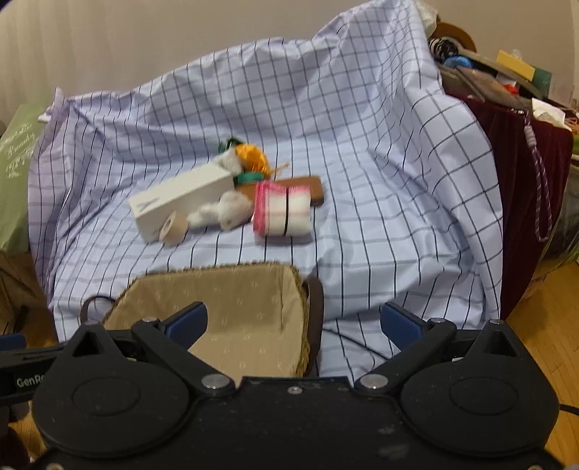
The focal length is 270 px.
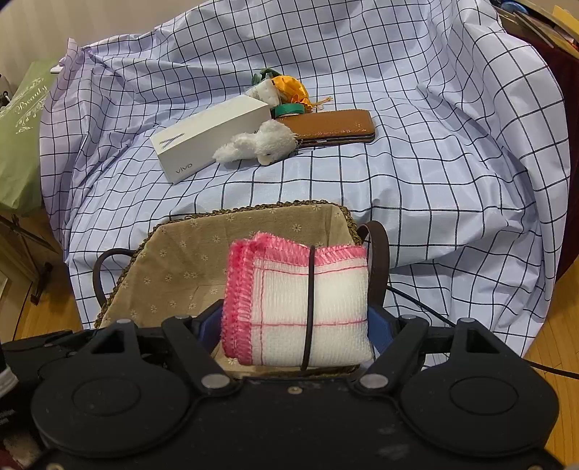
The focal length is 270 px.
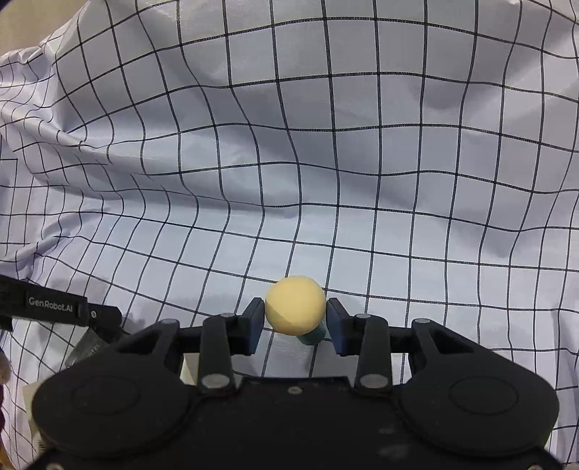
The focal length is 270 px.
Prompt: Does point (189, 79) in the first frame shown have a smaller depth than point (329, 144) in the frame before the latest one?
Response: nope

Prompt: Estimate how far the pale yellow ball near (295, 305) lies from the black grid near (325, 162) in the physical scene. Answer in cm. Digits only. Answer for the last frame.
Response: 13.1

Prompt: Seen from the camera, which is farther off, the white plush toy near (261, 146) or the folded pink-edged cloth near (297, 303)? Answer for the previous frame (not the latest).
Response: white plush toy

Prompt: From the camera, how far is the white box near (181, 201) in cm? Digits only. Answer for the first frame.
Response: 41.5

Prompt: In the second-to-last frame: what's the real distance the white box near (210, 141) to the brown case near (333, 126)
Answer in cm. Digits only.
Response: 18.0

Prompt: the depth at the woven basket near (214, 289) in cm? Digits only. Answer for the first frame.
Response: 34.3

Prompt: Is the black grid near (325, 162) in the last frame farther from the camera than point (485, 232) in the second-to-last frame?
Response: nope

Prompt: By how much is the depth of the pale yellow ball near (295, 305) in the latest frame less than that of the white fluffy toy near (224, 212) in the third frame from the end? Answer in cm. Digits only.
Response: 25.2

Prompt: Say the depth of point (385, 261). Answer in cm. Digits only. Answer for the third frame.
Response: 22.9

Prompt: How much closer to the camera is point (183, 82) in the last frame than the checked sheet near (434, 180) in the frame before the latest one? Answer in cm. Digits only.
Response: 12.0

